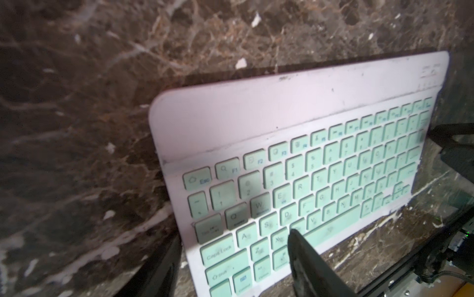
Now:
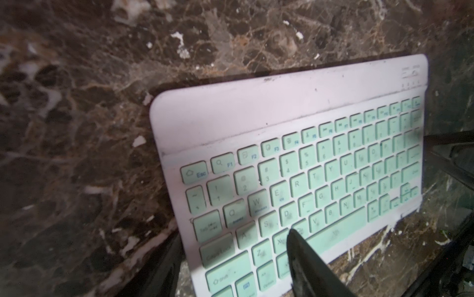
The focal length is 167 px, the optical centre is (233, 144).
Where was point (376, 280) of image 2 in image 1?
[382, 245]
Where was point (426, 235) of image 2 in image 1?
[428, 216]
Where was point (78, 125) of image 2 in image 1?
[197, 34]
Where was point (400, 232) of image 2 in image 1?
[411, 207]
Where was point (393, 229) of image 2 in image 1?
[406, 204]
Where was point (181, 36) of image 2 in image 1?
out of view
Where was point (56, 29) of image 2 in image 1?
out of view
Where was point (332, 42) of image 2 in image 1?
[412, 5]
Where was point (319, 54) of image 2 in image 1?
[399, 15]
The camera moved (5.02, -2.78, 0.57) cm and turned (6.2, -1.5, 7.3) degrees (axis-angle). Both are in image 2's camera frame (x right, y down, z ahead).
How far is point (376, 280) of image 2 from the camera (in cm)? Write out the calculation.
In image 1: (382, 245)
Lens distortion: small, but non-square pixels can throw off triangulation
Depth by eye ≈ 19.3 cm
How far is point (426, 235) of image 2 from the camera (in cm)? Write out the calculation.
In image 1: (428, 216)
Lens distortion: small, but non-square pixels can throw off triangulation
Depth by eye ≈ 22.9 cm
